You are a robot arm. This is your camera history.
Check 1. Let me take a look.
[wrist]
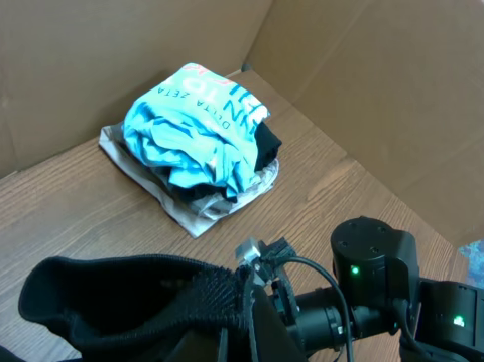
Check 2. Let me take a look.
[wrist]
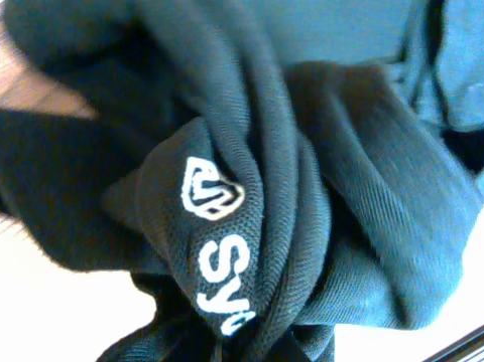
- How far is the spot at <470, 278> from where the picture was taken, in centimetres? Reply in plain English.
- The range from the camera to the spot at <470, 278> is 36 centimetres.
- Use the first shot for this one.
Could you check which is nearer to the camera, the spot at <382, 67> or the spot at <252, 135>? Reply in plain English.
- Of the spot at <382, 67> and the spot at <252, 135>, the camera is closer to the spot at <252, 135>.
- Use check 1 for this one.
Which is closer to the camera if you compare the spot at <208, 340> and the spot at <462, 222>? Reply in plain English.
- Looking at the spot at <208, 340> and the spot at <462, 222>, what sits nearer the lens is the spot at <208, 340>.
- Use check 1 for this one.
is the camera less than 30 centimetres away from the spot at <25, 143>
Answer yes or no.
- No.
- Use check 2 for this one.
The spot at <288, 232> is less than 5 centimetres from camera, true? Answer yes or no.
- No.
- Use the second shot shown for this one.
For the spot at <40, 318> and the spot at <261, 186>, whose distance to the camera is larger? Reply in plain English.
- Between the spot at <40, 318> and the spot at <261, 186>, the more distant from the lens is the spot at <40, 318>.
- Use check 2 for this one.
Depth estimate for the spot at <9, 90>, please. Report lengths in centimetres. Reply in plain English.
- In camera coordinates, the spot at <9, 90> has a depth of 17 centimetres.
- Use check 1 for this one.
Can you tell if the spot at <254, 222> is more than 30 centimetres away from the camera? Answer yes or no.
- Yes.
